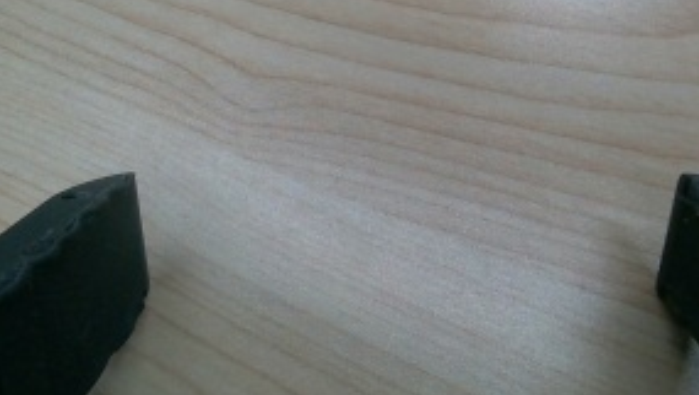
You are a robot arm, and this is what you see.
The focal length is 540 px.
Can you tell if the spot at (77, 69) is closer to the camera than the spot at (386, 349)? Nope
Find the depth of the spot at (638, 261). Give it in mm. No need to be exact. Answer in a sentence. The camera is 99 mm from the spot at (638, 261).
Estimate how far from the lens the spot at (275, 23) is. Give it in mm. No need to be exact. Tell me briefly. Around 121 mm.
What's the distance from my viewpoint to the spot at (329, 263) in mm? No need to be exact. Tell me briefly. Close to 100 mm.
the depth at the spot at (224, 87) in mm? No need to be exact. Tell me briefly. Estimated at 115 mm.
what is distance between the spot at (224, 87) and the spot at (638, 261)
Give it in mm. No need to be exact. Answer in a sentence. That's roughly 90 mm.
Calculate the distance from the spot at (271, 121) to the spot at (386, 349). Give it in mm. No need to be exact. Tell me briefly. About 51 mm apart.
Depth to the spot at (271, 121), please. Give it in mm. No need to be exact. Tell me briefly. Depth: 111 mm.
